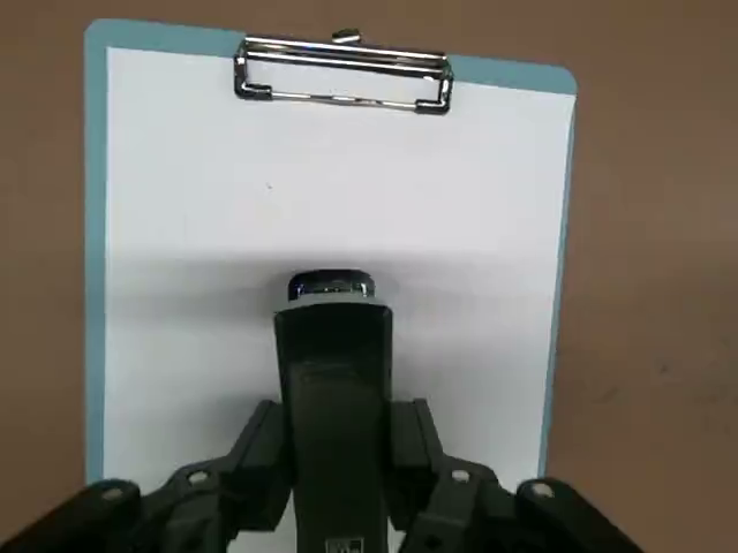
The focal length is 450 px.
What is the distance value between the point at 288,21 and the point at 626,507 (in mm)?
298

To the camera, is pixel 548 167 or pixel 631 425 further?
pixel 631 425

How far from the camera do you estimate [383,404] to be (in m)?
0.125

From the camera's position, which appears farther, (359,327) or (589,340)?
(589,340)

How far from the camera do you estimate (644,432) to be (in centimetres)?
23.7

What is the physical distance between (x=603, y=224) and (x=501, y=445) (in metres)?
0.123

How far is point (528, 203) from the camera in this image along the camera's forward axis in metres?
0.215

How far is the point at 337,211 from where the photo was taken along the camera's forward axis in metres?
0.203

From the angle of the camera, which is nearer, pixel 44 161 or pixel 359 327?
pixel 359 327

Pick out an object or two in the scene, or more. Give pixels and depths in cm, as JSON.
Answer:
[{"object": "paper", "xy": [185, 232], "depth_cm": 19.6}, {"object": "clip", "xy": [343, 72], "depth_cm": 19.7}]

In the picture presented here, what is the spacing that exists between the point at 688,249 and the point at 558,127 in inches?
3.80

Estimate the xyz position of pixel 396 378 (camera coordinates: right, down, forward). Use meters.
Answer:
(0.011, 0.047, 0.215)

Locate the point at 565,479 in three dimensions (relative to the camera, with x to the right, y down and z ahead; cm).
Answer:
(10.2, 10.5, 23.3)

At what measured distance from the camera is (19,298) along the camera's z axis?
0.191 meters

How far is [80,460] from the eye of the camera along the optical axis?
200 mm

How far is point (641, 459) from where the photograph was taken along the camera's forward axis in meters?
0.238

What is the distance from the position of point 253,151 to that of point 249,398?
0.112m

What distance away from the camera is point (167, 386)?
20.1cm
